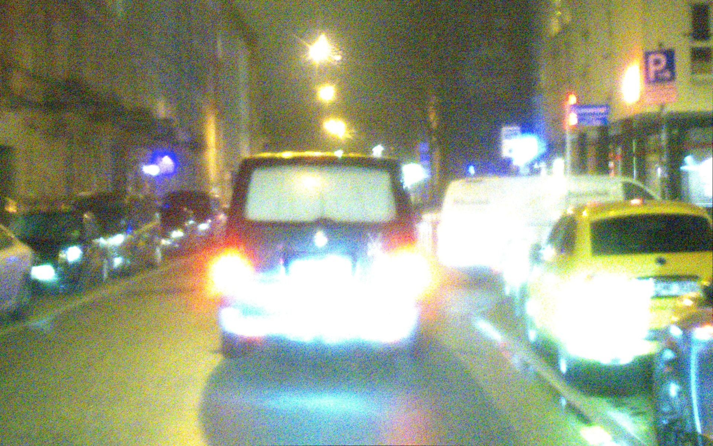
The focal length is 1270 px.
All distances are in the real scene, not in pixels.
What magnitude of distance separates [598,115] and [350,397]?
9.73 meters

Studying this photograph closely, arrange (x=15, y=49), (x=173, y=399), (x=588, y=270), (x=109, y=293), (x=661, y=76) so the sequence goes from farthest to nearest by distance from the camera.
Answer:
(x=15, y=49), (x=109, y=293), (x=661, y=76), (x=588, y=270), (x=173, y=399)

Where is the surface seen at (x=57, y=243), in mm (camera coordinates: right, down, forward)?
(-5195, 441, 22307)

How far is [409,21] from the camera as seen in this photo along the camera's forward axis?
52.8m

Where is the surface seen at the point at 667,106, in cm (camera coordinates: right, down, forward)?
(370, -132, 1502)

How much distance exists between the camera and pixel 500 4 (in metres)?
78.6

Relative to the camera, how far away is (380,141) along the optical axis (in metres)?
10.9

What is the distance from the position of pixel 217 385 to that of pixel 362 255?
1.69 metres

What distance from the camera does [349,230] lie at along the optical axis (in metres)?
11.0

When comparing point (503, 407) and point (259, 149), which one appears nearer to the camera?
point (503, 407)

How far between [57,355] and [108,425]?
4.51 meters

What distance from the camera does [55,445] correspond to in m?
7.95

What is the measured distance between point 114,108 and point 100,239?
879 inches

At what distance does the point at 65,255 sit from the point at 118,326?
6861mm

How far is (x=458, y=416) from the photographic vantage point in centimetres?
907

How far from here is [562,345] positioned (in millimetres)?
10346

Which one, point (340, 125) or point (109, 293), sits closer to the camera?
point (340, 125)

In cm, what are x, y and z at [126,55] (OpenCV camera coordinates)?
(-919, -653, 5138)

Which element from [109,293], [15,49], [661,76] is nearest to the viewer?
[661,76]

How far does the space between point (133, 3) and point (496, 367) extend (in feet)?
145

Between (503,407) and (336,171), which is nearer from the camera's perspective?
(503,407)

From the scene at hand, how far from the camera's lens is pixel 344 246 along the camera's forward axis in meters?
11.0

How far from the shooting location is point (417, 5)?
5163 centimetres
